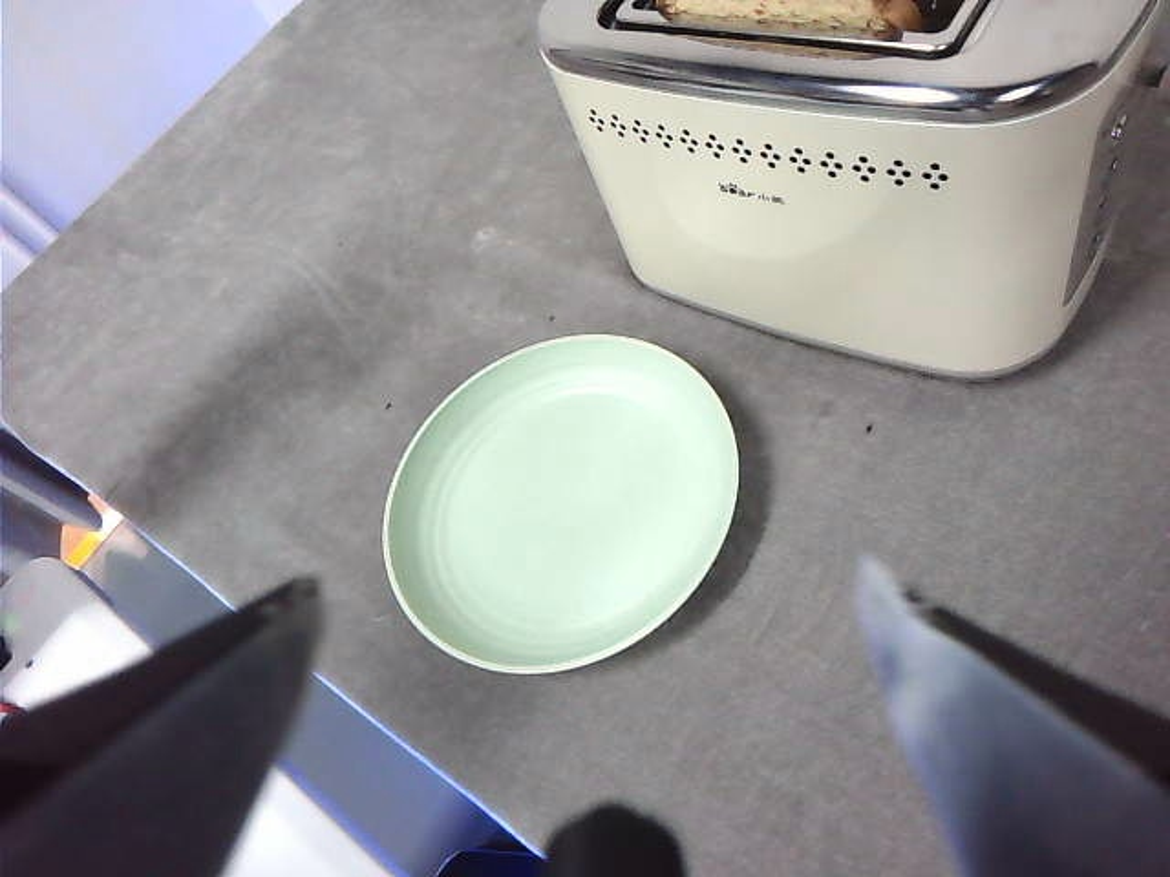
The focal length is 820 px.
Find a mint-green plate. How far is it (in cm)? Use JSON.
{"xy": [562, 497], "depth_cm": 45.4}
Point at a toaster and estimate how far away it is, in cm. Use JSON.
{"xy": [896, 200], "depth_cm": 32.7}
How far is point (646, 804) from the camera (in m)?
0.363
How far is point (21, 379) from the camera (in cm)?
68.0
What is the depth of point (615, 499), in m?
0.441
